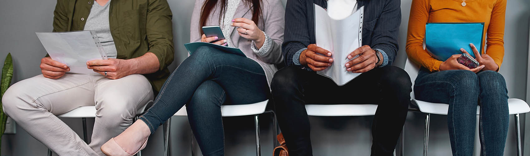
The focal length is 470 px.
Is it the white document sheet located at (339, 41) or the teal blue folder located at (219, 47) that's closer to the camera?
The white document sheet is nearer.
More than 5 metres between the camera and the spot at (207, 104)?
No
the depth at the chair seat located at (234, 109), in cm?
Roughly 203.0 centimetres.
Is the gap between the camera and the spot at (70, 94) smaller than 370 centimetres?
Yes
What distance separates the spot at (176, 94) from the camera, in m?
Its depth is about 1.854 metres.
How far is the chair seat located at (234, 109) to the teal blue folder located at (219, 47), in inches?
Best guess: 10.9 inches.
